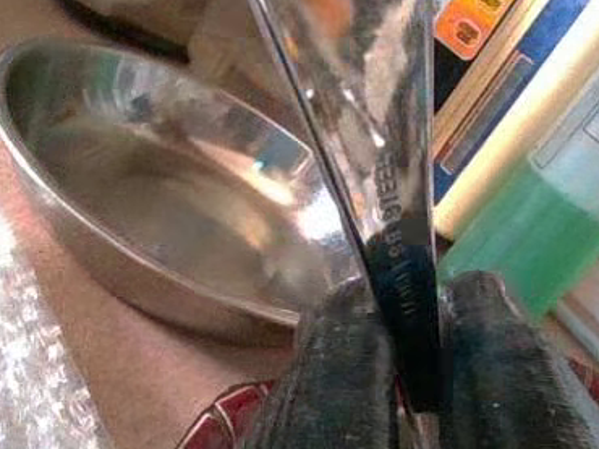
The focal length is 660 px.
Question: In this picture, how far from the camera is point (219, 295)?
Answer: 18.3 cm

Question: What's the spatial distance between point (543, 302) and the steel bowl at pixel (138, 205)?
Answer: 20.1 cm

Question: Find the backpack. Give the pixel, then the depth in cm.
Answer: backpack not found

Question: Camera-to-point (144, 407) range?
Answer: 17.4 cm

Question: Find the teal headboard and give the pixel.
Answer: can't see any teal headboard

